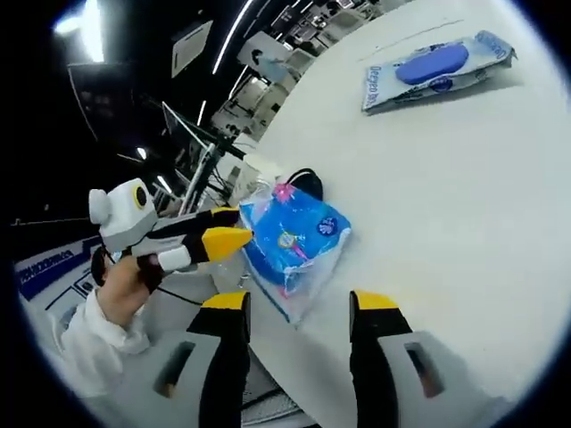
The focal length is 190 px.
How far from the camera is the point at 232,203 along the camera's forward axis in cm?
55.1

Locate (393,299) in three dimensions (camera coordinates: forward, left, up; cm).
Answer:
(9.5, -6.1, -5.7)

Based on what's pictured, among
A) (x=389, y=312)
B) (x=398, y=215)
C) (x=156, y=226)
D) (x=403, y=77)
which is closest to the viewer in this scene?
(x=389, y=312)

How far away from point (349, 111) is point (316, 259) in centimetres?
22.3

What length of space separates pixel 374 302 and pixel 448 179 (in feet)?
0.312

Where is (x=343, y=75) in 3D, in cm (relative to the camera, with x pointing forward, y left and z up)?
(35.0, -11.3, 30.8)

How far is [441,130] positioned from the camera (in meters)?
0.112

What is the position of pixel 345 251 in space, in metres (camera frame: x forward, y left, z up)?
(0.147, -0.041, -0.035)

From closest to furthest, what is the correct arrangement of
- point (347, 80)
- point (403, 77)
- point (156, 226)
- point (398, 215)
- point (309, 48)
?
point (398, 215)
point (403, 77)
point (156, 226)
point (347, 80)
point (309, 48)

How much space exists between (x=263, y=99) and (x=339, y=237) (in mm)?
5059

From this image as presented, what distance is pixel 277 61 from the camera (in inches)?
109.00

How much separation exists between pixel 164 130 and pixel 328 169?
206.79 inches

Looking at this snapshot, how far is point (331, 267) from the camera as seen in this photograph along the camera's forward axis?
0.141m

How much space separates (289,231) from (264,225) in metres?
0.032

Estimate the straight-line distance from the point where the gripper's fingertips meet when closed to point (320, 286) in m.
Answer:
0.022

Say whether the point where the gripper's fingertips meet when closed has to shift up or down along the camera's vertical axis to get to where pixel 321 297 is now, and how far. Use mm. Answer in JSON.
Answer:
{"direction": "down", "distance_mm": 19}

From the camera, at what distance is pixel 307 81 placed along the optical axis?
2.060ft

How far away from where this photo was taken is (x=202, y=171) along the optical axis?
541 millimetres

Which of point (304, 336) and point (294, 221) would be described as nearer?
point (304, 336)

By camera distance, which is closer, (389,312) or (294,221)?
(389,312)

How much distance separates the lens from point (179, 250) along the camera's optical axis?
14.8 centimetres

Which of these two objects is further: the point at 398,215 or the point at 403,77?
the point at 403,77

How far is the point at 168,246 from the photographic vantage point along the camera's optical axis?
149mm

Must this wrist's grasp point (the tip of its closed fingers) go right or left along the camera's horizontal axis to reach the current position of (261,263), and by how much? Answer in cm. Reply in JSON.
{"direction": "left", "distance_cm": 4.7}

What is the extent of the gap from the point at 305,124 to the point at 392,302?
1.222 feet

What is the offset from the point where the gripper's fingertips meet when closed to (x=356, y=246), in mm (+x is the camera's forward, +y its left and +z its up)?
(13, -37, 25)

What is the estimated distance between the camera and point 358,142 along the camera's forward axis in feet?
0.657
